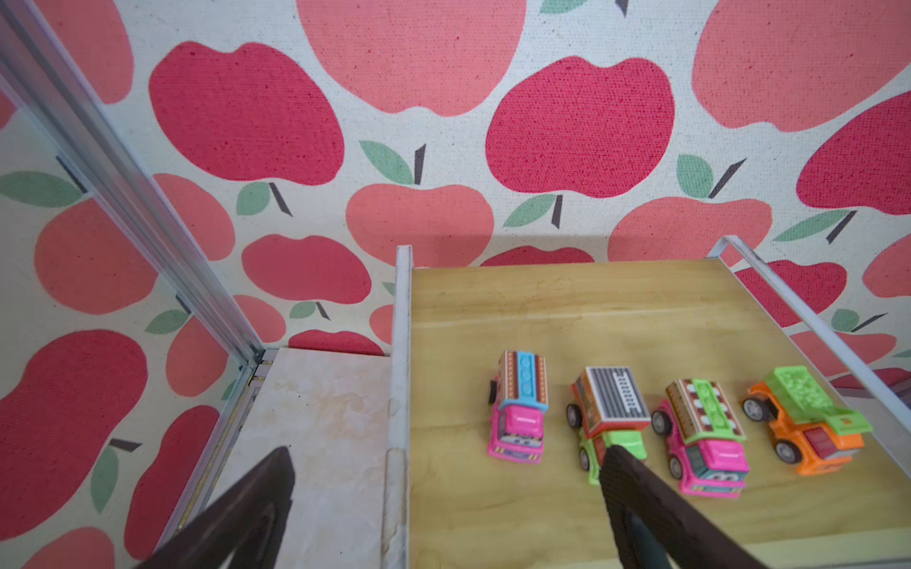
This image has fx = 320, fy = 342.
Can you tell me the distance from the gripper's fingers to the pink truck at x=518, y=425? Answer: About 82 millimetres.
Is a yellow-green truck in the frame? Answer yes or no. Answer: Yes.
